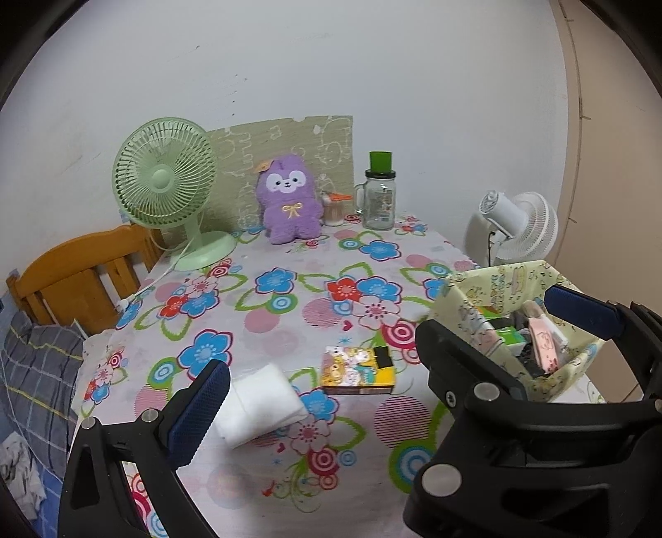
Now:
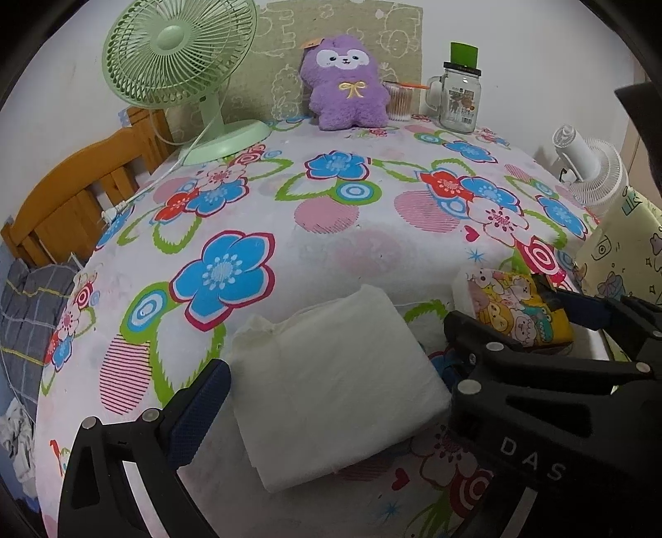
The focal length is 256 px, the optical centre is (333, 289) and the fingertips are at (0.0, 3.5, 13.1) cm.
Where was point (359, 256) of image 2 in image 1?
[275, 346]
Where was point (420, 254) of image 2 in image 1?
[308, 343]
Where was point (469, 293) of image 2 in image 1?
[322, 360]
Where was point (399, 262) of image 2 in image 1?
[296, 348]
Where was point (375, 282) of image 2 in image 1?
[278, 360]
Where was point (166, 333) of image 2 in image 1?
[177, 384]
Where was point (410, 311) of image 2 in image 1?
[296, 373]
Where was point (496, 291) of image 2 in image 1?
[343, 358]
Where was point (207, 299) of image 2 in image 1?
[198, 368]
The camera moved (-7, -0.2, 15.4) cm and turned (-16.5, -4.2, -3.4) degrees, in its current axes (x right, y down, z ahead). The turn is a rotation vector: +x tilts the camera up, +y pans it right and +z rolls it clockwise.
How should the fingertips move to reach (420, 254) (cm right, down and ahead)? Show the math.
Match in image 1: (308, 343)
Lens distortion: small
Corrected for the turn = (308, 343) rotated by (16.5, 4.2, 3.4) degrees = (326, 267)
Shift in x = 326 − 420 = -94 px
Pixels from centre = 326 − 333 = -7 px
Depth = (focal length × move right − pixels from centre × move ahead) ÷ shift = (256 × (-7) − (-7) × 15.4) ÷ (-94) = (-1792 − (-107.8)) ÷ (-94) = -1684.2 ÷ (-94) = 17.9 cm
Right of the camera ≈ 6.4 cm
Down from the camera ≈ -2.5 cm
Offset = (right, down, depth) − fingertips = (6.4, -2.5, 17.9) − (0.0, 3.5, 13.1) = (6.4, -6.0, 4.8) cm
If I closed now, would that point be between the fingertips? no
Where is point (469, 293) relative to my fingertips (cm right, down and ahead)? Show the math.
Match in image 1: (322, 360)
Lens distortion: too large to triangulate
Estimated depth ≈ 12.3 cm
Right of the camera ≈ 7.3 cm
Down from the camera ≈ 0.2 cm
Offset = (right, down, depth) − fingertips = (7.3, 0.2, 12.3) − (0.0, 3.5, 13.1) = (7.3, -3.3, -0.8) cm
If I closed now, would that point be between the fingertips? no
